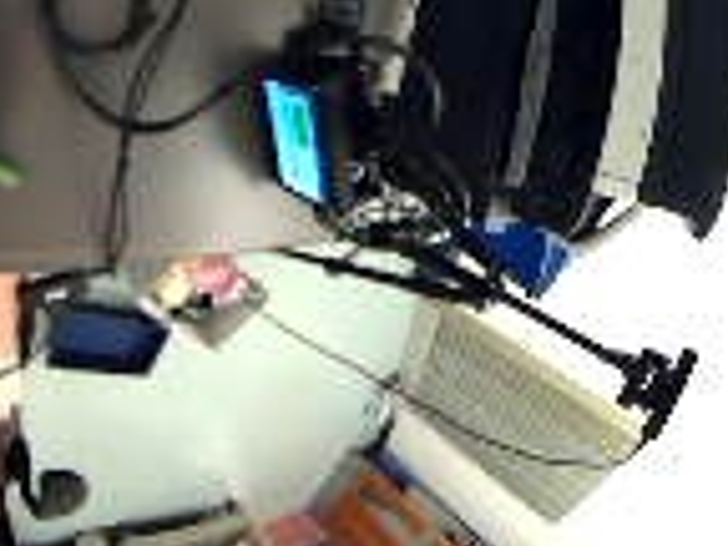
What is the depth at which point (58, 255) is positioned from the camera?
253mm

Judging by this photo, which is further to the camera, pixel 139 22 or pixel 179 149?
pixel 179 149

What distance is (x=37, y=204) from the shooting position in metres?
0.219

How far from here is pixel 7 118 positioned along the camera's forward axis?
171mm

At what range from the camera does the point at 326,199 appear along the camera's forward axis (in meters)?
0.335

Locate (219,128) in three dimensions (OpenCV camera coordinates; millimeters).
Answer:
(-126, -129, 312)

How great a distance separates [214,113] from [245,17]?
9.3cm

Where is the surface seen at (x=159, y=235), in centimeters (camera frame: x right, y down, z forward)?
(-18.6, -2.9, 31.9)

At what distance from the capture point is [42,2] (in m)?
0.142

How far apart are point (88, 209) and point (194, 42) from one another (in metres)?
0.171

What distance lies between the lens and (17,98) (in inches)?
6.68

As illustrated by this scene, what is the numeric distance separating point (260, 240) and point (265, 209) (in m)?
0.037

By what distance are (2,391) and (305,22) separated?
592 mm

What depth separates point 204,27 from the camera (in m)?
0.252

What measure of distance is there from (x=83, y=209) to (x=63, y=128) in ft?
0.239

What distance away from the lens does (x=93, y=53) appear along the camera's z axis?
0.625ft

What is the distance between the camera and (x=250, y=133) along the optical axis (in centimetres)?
34.0

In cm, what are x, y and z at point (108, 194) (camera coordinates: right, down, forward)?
(-20.6, -5.8, 26.1)

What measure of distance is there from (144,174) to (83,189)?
55 millimetres
